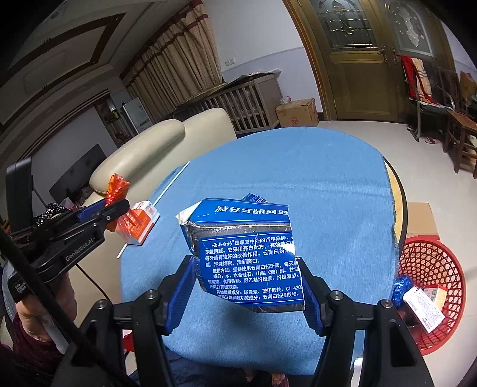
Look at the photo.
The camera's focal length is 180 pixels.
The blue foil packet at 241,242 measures 6 centimetres across.
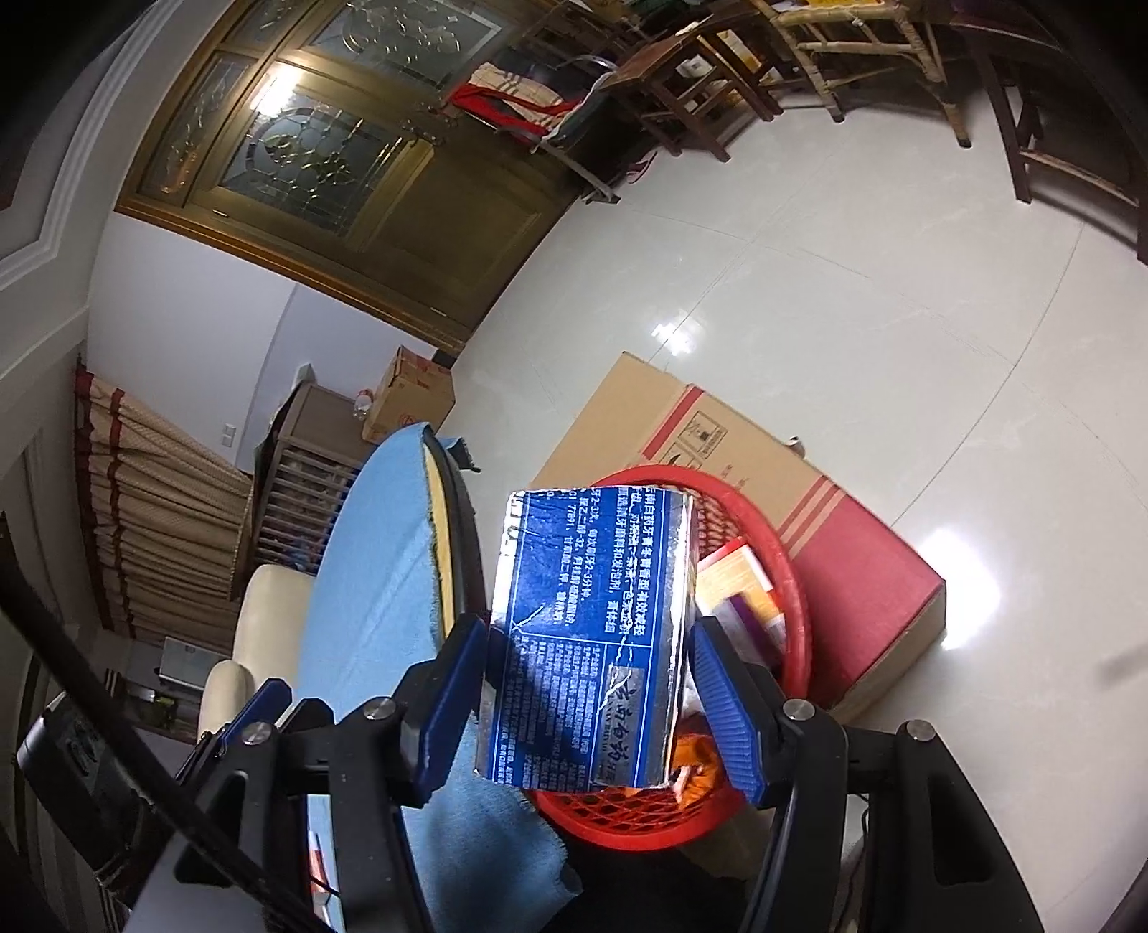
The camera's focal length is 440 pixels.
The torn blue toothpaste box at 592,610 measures 5 centimetres across.
